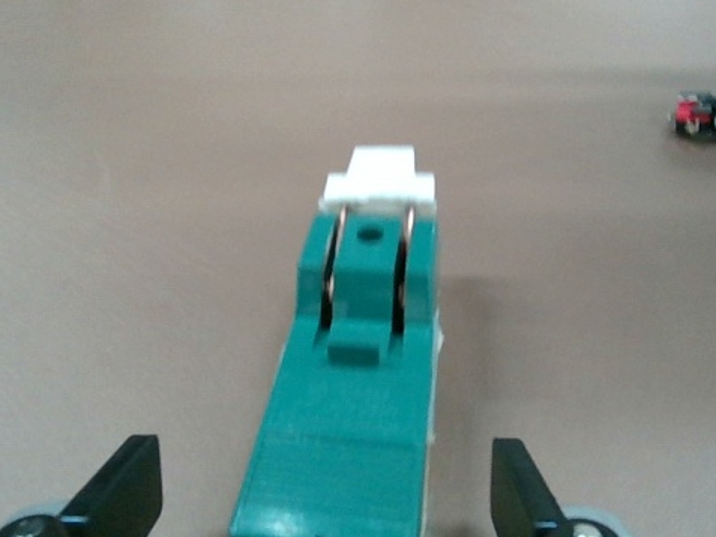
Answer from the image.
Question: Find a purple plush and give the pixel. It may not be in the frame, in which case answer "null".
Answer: null

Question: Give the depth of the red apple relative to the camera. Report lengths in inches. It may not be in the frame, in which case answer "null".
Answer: null

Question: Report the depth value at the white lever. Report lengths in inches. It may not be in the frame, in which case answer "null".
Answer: about 8.0 inches

